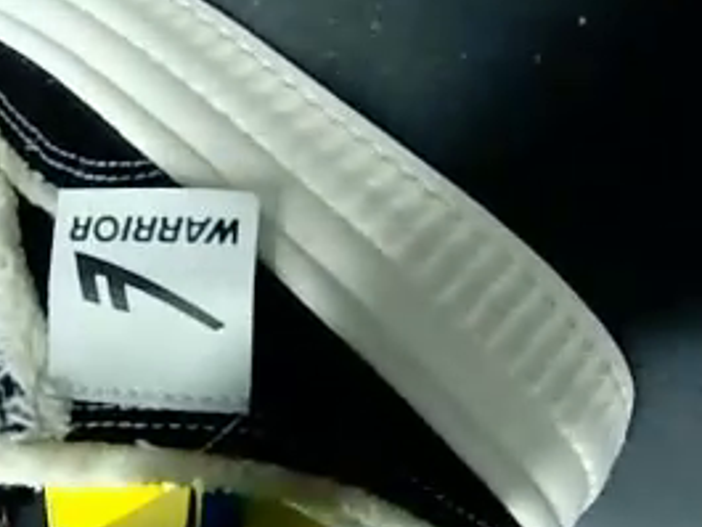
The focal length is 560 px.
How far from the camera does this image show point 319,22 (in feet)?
0.287

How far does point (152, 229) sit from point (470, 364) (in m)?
0.059

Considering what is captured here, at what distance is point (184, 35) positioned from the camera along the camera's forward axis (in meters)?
0.103

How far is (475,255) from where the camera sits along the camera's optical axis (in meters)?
0.099

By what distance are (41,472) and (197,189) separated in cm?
5.6

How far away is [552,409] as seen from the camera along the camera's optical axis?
95 mm

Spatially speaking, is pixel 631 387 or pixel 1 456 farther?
pixel 631 387

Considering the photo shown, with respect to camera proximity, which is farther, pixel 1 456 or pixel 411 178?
pixel 411 178

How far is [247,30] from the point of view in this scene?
0.101 meters

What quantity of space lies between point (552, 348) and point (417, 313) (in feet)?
0.090

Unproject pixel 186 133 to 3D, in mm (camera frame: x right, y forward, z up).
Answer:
(-30, 97, 24)

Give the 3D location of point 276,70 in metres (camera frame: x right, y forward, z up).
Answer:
(-0.013, 0.104, 0.038)

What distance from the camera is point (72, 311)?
0.280 ft

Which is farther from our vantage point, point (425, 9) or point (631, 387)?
point (631, 387)

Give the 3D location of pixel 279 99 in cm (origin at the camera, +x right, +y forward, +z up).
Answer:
(-1.3, 10.3, 3.2)

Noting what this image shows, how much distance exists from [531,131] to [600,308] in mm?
35

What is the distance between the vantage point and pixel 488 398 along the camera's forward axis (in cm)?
9.4

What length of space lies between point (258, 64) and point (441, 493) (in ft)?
0.285

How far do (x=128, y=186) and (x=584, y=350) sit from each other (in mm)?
91

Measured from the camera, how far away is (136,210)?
0.290ft

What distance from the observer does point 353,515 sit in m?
0.086
